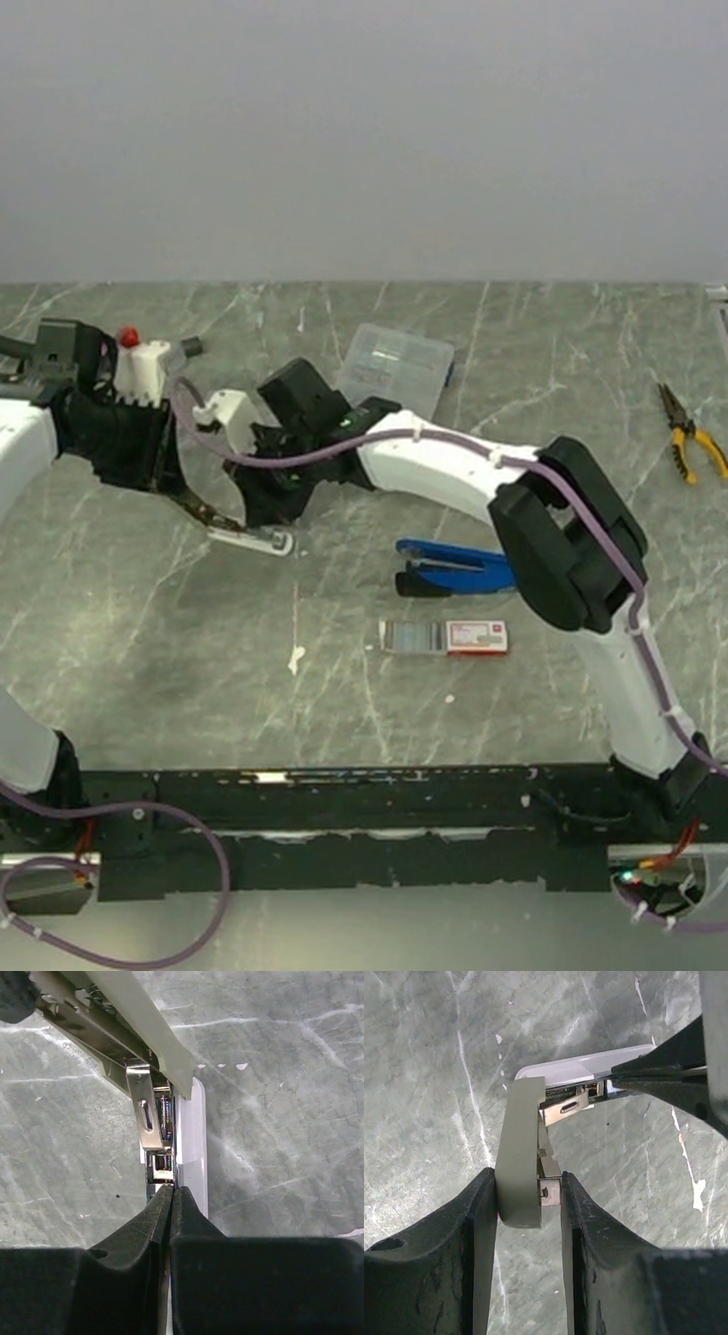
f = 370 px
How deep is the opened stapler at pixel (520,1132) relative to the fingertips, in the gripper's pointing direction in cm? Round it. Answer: About 2 centimeters
